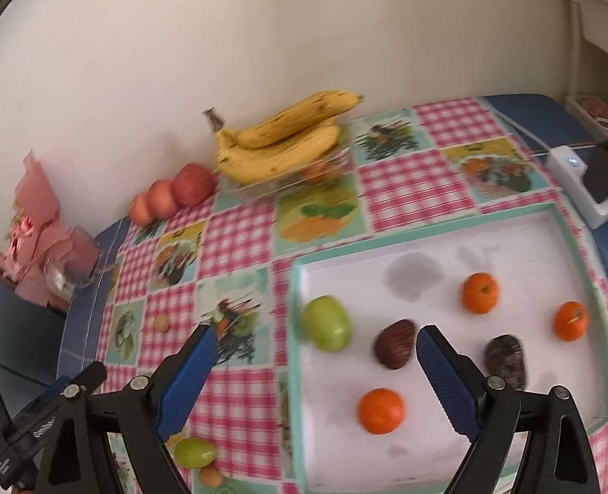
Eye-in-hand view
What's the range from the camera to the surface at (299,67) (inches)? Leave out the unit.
13.8
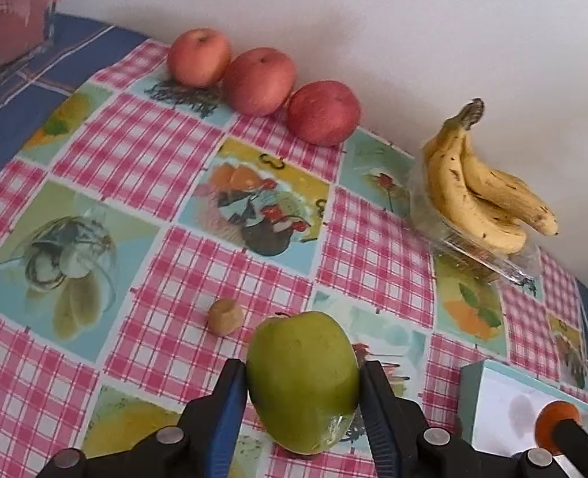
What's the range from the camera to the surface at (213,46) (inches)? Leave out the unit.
13.2
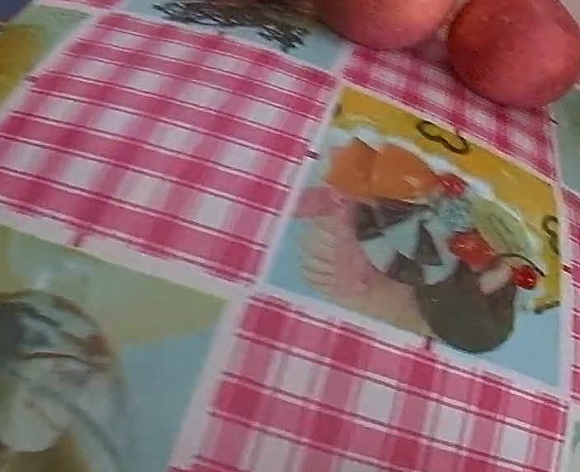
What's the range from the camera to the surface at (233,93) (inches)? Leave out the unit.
8.3
